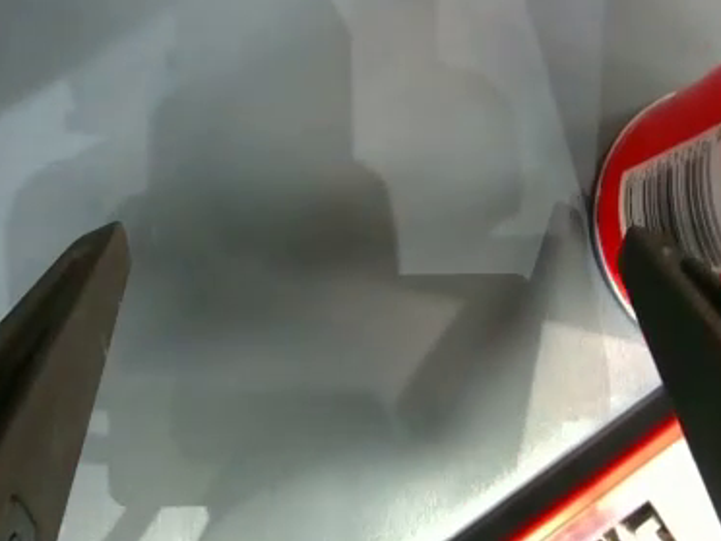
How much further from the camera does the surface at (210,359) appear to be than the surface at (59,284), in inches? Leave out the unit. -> 1.6
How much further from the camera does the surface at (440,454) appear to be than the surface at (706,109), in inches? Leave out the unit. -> 1.0
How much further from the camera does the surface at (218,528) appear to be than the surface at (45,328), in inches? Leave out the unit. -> 1.7
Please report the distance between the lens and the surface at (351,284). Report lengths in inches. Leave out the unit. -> 5.8
